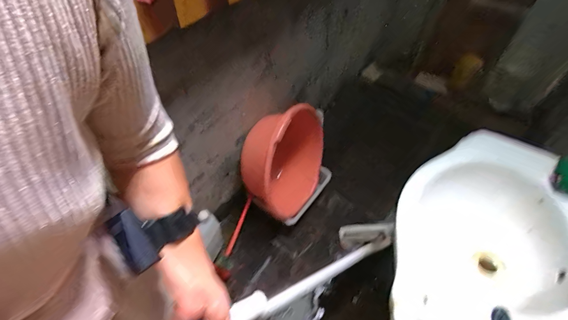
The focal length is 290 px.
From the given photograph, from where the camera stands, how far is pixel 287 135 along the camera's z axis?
1.376m

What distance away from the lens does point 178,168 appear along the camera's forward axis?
377 mm

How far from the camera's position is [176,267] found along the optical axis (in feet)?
1.191

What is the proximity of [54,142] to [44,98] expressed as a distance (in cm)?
3.2

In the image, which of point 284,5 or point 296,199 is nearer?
point 284,5

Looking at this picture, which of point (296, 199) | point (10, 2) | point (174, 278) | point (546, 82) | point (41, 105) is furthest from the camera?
point (296, 199)

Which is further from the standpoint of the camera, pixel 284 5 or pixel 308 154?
pixel 308 154

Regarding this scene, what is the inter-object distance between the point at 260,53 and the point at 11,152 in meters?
0.832

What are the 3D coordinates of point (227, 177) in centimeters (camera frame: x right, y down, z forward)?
(-23.3, 7.2, 120.7)

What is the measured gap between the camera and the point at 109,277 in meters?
0.369

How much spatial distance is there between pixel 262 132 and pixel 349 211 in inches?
24.87

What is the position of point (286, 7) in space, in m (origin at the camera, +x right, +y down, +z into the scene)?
(0.008, -0.545, 1.047)

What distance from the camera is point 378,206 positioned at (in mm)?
1322

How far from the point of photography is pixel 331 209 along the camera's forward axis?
4.755 feet

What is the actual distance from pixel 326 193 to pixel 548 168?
0.894 metres

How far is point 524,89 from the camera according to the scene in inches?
26.01

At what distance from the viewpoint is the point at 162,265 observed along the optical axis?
1.185 ft

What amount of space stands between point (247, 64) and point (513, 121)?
0.805m

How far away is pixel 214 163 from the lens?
1096 mm

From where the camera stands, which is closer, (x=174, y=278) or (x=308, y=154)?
(x=174, y=278)

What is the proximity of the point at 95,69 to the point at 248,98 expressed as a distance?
83.4 centimetres

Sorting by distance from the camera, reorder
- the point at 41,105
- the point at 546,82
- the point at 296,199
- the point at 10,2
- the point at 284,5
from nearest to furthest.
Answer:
the point at 10,2 → the point at 41,105 → the point at 546,82 → the point at 284,5 → the point at 296,199

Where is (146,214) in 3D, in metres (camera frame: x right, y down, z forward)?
(-0.161, 0.064, 0.343)
